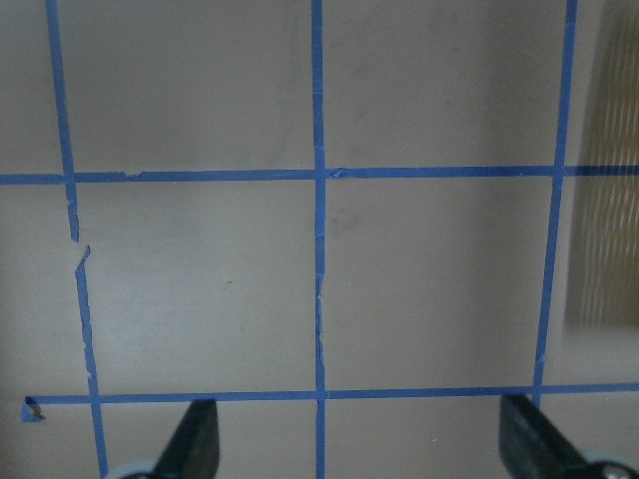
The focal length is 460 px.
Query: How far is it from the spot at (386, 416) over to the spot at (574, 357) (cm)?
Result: 21.3
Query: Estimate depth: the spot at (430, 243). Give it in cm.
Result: 47.0
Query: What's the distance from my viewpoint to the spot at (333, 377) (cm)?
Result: 50.0
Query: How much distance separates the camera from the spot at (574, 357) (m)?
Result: 0.501
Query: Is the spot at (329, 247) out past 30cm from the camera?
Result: Yep
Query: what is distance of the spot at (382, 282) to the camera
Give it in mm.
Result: 478
